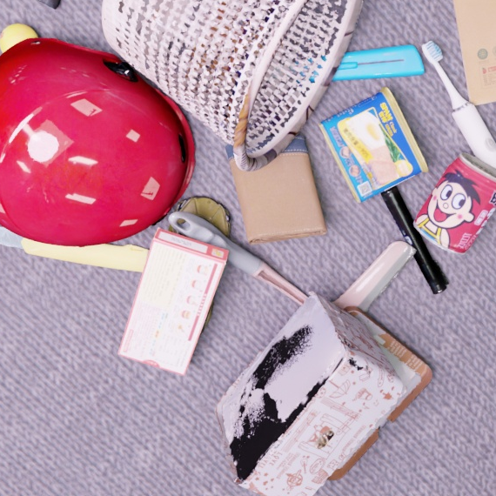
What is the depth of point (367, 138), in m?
0.83
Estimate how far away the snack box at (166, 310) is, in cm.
83.3
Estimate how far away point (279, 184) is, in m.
0.82
